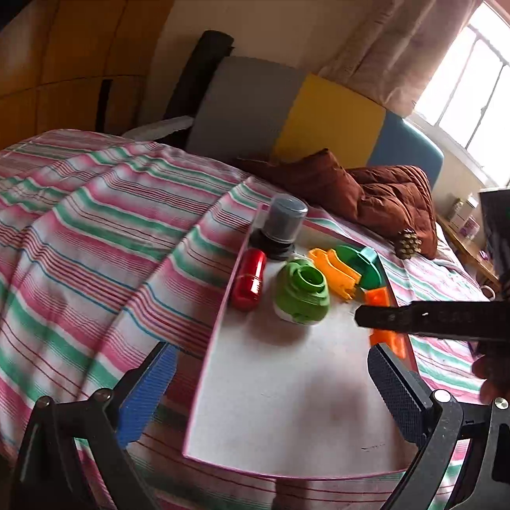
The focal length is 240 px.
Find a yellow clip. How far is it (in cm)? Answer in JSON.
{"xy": [342, 284], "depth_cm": 26.6}
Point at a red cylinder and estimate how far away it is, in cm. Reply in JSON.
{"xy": [248, 282], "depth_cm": 20.7}
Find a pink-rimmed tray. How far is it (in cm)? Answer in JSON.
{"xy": [289, 402], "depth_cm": 16.3}
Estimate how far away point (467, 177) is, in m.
1.070
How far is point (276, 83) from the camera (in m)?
0.755
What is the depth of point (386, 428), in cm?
16.4
